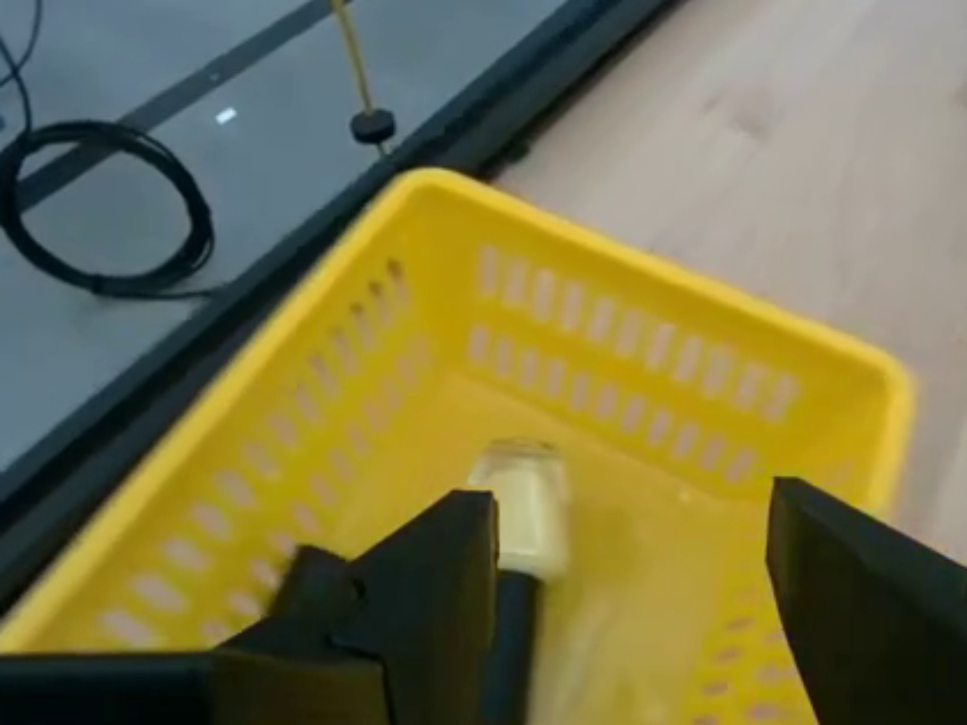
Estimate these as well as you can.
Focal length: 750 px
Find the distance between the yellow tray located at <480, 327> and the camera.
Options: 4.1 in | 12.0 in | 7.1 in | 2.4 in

7.1 in

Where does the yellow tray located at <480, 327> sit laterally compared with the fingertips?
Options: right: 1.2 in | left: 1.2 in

left: 1.2 in

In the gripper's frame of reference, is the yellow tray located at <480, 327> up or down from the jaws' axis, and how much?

up: 0.2 in

